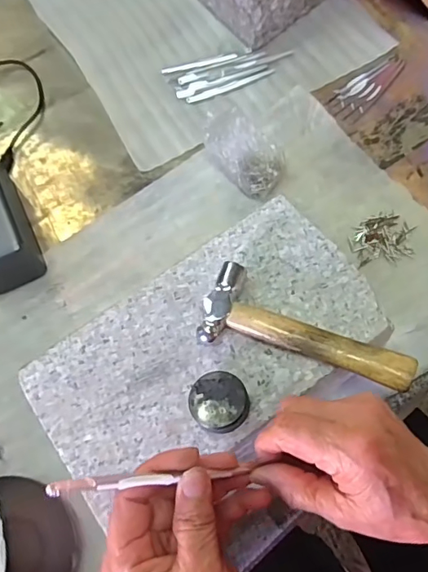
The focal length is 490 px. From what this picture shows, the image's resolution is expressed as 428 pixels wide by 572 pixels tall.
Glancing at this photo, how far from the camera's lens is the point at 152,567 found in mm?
237

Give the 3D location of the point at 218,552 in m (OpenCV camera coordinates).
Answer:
(0.003, 0.134, 0.236)

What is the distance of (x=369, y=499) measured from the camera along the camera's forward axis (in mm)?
226

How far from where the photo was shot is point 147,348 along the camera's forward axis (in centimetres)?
35.8

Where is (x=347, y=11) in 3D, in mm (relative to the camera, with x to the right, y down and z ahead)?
(164, -324, 609)

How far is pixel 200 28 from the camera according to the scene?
61.5 cm

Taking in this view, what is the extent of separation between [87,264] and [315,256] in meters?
0.230

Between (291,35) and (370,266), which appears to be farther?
(291,35)

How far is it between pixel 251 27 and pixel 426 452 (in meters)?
0.496

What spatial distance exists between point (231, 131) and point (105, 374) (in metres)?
0.257

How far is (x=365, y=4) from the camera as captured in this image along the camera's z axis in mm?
611

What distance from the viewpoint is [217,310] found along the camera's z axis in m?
0.348

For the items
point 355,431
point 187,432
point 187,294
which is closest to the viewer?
point 355,431

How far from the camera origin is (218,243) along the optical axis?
1.276 feet

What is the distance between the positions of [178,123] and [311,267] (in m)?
0.262

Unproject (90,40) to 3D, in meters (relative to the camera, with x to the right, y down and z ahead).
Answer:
(-0.132, -0.269, 0.606)

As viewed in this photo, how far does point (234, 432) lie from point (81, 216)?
0.962ft

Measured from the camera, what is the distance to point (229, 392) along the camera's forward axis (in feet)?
1.029

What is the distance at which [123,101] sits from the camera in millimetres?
570

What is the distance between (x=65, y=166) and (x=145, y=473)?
380 mm

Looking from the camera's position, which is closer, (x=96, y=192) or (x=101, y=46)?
(x=96, y=192)

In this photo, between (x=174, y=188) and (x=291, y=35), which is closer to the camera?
(x=174, y=188)

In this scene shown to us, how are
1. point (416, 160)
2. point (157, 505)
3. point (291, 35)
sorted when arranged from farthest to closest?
point (291, 35)
point (416, 160)
point (157, 505)
